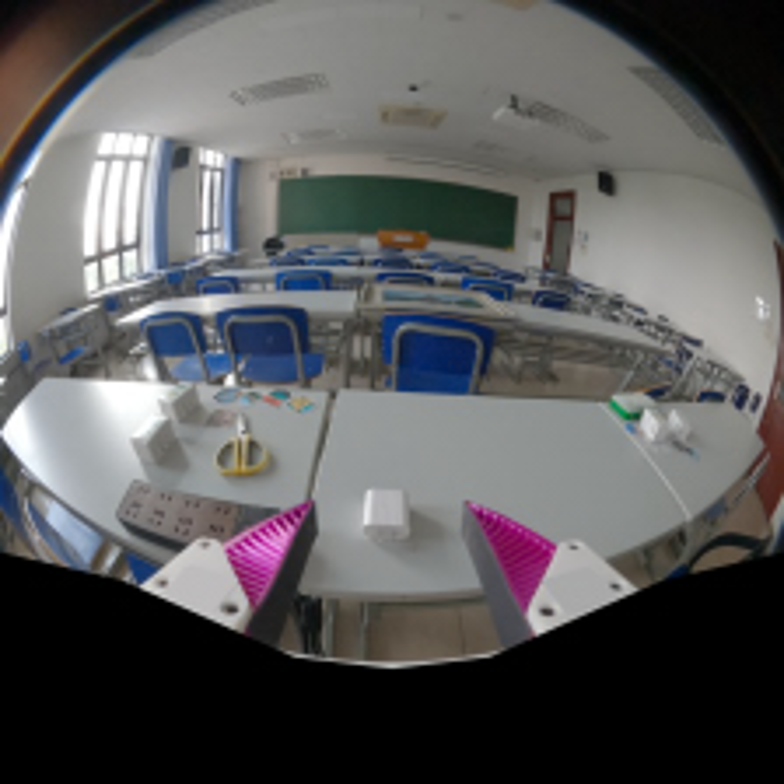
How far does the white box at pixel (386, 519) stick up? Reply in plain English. The white box at pixel (386, 519) stands 2.7 centimetres high.
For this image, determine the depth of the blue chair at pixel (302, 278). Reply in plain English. The distance between the lens and the blue chair at pixel (302, 278) is 186.3 centimetres.
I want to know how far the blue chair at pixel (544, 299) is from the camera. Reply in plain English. Relative to the camera, the blue chair at pixel (544, 299) sits at a depth of 189.1 centimetres.
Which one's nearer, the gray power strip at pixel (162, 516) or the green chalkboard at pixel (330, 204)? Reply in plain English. Of the gray power strip at pixel (162, 516) and the green chalkboard at pixel (330, 204), the one in front from the camera's view is the gray power strip.
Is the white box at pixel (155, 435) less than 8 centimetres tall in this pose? Yep.
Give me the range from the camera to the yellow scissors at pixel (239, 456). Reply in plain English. The yellow scissors at pixel (239, 456) sits 39.4 centimetres from the camera.
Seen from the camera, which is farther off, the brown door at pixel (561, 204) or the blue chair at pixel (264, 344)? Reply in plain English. When the brown door at pixel (561, 204) and the blue chair at pixel (264, 344) are compared by camera distance, the farther is the brown door.
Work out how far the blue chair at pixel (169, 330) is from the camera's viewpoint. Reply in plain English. Looking through the camera, the blue chair at pixel (169, 330) is about 101.7 centimetres away.
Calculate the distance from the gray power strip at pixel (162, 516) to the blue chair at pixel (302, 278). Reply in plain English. distance from the gray power strip at pixel (162, 516) to the blue chair at pixel (302, 278) is roughly 186.9 centimetres
